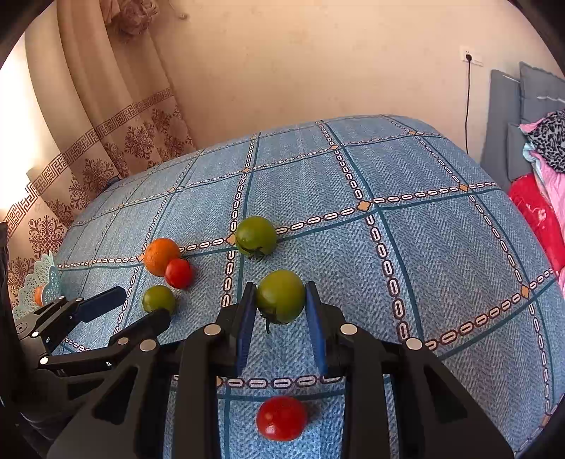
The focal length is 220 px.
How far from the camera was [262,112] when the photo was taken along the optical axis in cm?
89.3

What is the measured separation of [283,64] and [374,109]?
45.9 centimetres

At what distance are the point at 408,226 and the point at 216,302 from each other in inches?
6.68

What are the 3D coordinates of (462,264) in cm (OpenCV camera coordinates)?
(13.9, 2.4, 12.1)

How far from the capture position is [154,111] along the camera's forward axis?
2.560 feet

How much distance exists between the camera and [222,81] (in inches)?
30.71

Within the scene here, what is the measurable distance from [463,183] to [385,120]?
0.653 ft

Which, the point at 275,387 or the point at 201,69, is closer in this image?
the point at 275,387

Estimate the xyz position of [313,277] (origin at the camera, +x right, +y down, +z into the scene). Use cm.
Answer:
(2.4, 3.3, 15.5)

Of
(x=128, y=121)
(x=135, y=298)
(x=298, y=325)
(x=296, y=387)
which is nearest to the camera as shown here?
(x=296, y=387)

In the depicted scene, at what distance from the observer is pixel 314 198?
210 millimetres

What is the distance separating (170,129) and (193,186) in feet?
2.704

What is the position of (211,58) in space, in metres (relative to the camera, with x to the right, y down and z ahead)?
(-0.303, -0.769, 0.696)

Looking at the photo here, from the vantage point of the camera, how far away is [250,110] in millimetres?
889

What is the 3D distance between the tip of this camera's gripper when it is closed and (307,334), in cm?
3.4

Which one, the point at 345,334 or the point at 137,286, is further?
the point at 137,286

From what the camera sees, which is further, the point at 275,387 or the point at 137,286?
the point at 137,286

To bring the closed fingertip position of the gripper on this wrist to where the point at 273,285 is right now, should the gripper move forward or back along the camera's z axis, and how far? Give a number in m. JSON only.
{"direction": "back", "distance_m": 0.018}

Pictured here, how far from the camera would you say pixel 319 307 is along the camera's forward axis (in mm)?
92

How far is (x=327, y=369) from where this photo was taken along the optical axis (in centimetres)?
6.2

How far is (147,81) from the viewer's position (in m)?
0.672

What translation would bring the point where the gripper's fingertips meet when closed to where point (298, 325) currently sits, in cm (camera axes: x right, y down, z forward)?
(1.1, 2.5, 0.7)

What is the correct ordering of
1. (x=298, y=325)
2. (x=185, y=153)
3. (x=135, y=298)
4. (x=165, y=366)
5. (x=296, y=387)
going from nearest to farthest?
(x=165, y=366) → (x=296, y=387) → (x=298, y=325) → (x=135, y=298) → (x=185, y=153)

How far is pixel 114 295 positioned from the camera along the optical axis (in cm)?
14.9

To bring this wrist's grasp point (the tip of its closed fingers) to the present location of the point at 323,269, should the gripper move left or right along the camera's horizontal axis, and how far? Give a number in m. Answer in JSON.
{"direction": "right", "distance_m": 0.031}

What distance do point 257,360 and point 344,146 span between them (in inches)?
10.49

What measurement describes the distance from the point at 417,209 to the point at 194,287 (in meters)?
0.210
